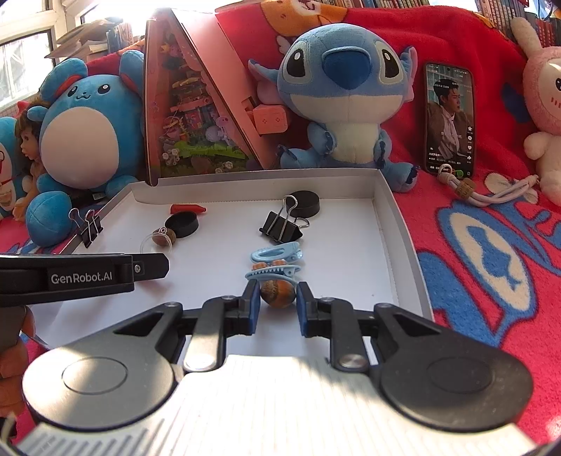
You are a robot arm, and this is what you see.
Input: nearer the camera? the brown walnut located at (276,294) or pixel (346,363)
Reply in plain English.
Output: Pixel (346,363).
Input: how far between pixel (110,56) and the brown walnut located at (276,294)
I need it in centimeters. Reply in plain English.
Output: My estimate is 42.5 cm.
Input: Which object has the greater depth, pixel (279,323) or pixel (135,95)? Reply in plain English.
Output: Pixel (135,95) is more distant.
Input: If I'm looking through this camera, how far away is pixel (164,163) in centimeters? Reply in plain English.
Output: Roughly 33.0 cm from the viewpoint.
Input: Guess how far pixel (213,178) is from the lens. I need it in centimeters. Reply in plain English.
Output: About 27.6 cm from the camera.
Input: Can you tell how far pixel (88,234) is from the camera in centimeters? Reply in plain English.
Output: Roughly 22.4 cm from the viewpoint.
